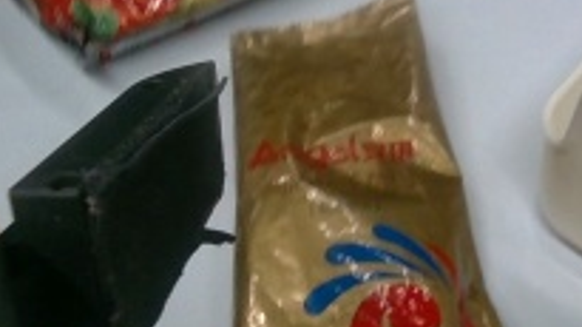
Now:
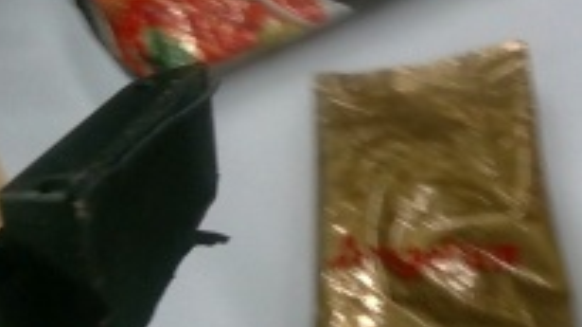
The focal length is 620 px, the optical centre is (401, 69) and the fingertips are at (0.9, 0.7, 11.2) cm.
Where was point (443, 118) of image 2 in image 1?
[344, 56]
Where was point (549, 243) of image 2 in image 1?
[438, 136]
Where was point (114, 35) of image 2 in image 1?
[40, 9]
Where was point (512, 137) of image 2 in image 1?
[403, 62]
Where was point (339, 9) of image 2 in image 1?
out of view
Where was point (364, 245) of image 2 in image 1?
[278, 146]
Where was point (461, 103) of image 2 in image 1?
[359, 45]
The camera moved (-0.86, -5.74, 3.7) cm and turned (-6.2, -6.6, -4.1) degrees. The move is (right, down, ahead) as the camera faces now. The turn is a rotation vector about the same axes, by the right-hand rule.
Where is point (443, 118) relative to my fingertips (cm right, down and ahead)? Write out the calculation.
Same point in image 1: (344, 56)
Lens distortion: small
Corrected for the turn = (344, 56) rotated by (6.2, 6.6, 4.1) degrees = (419, -13)
Parallax in y = -13 - 118 = -131 px
Pixels from centre = -13 - 69 = -82 px
Depth = (focal length · move down - pixels from centre · move ahead) / parallax = (620 · (-5.74) - (-82) · 3.7) / (-131) = (-3558.8 - (-303.4)) / (-131) = -3255.4 / (-131) = 24.9 cm
Right of the camera = (x - centre x) · depth / focal length = (443 - 401) · 24.9 / 620 = 1.7 cm
Down from the camera = (y - centre y) · depth / focal length = (118 - 69) · 24.9 / 620 = 2.0 cm
Offset = (right, down, depth) - fingertips = (1.7, 2.0, 24.9) - (0.9, 0.7, 11.2) = (0.8, 1.3, 13.7) cm
Between the fingers? no
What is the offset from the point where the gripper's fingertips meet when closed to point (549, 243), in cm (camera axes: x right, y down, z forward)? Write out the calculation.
Same point in image 1: (438, 136)
Lens distortion: small
Corrected for the turn = (438, 136) rotated by (6.2, 6.6, 4.1) degrees = (508, 74)
Parallax in y = 74 - 243 = -169 px
Pixels from centre = 74 - 69 = 5 px
Depth = (focal length · move down - pixels from centre · move ahead) / parallax = (620 · (-5.74) - 5 · 3.7) / (-169) = (-3558.8 - 18.5) / (-169) = -3577.3 / (-169) = 21.2 cm
Right of the camera = (x - centre x) · depth / focal length = (549 - 401) · 21.2 / 620 = 5.1 cm
Down from the camera = (y - centre y) · depth / focal length = (243 - 69) · 21.2 / 620 = 5.9 cm
Offset = (right, down, depth) - fingertips = (5.1, 5.9, 21.2) - (0.9, 0.7, 11.2) = (4.2, 5.2, 10.0) cm
Between the fingers? no
